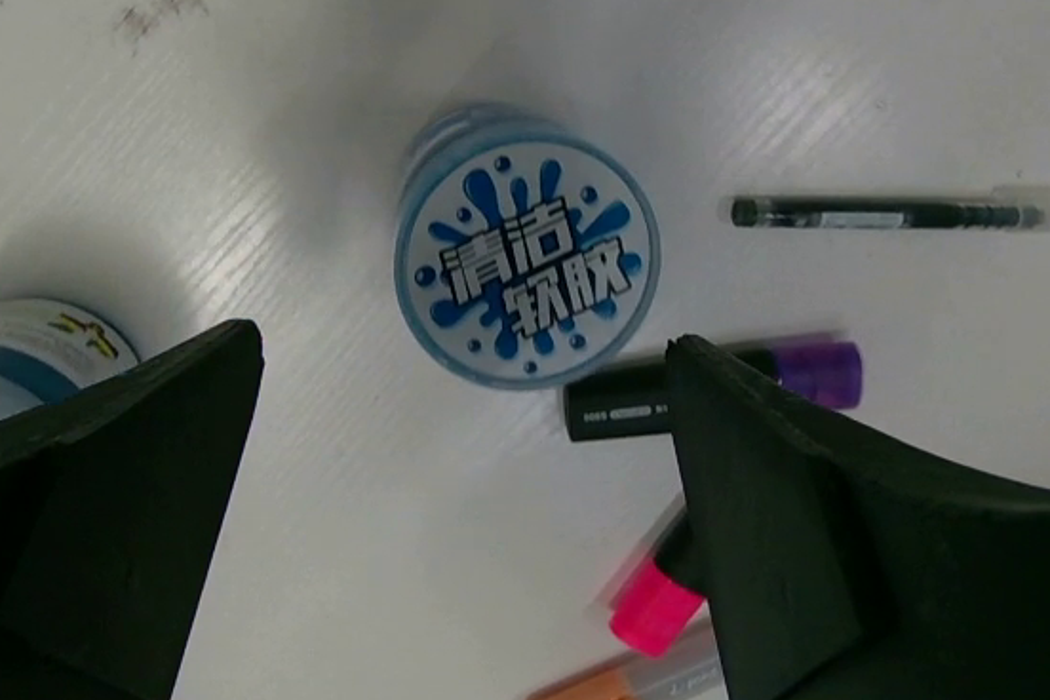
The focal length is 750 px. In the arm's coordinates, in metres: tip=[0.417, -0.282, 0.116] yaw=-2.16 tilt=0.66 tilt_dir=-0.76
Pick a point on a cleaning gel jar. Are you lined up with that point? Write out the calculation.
Cleaning gel jar: pixel (529, 253)
Spot straight below the gripper: (447, 302)
Error right in the picture ≈ 0.019 m
Error up in the picture ≈ 0.011 m
Picture right, in the arm's axes = (cos(yaw), sin(yaw)) = (cos(-2.16), sin(-2.16)) = (-0.556, -0.831)
Picture up, in the arm's axes = (-sin(yaw), cos(yaw)) = (0.831, -0.556)
Move = error right × picture right + error up × picture up = 0.019 × (-0.556, -0.831) + 0.011 × (0.831, -0.556) = (-0.001, -0.022) m
New position = tip + move = (0.417, -0.282) + (-0.001, -0.022) = (0.416, -0.304) m
Length of the move = √((-0.001)² + (-0.022)²) = 0.022 m
Lined up (within 0.02 m)? 0.022 ≥ 0.02, so no
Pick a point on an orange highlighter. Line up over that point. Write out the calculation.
Orange highlighter: pixel (638, 681)
Spot straight below the gripper: (447, 302)
Error right in the picture ≈ 0.080 m
Error up in the picture ≈ -0.181 m
Picture right, in the arm's axes = (cos(yaw), sin(yaw)) = (cos(-2.16), sin(-2.16)) = (-0.556, -0.831)
Picture up, in the arm's axes = (-sin(yaw), cos(yaw)) = (0.831, -0.556)
Move = error right × picture right + error up × picture up = 0.080 × (-0.556, -0.831) + (-0.181) × (0.831, -0.556) = (-0.195, 0.034) m
New position = tip + move = (0.417, -0.282) + (-0.195, 0.034) = (0.222, -0.248) m
Length of the move = √((-0.195)² + 0.034²) = 0.198 m
Lined up to begin with (within 0.02 m)? 0.198 ≥ 0.02, so no
